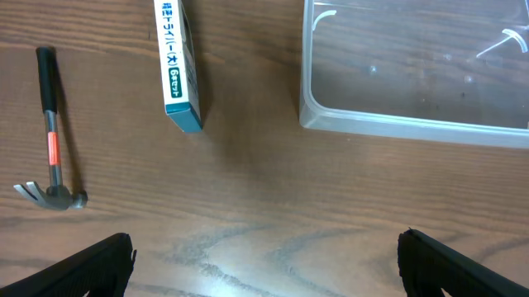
Where do I need to move, side to side and up and down, to be pointing at the container @ (416, 66)? [mm] No need to be exact. Answer in a sentence.

In the wrist camera view, aligning the jaws with the container @ (416, 66) takes a move of 184 mm to the right and 19 mm up.

Estimate the sideways and vertical offset of the box @ (175, 42) from the gripper's line of sight. [mm] No need to be exact. Answer in a sentence.

Lining up the fingers on the box @ (175, 42) means moving them 80 mm to the left and 53 mm up.

Does reaching the hammer mean moving the hand left or right? Answer in a sentence.

To grasp the hammer, the jaws have to slide left.

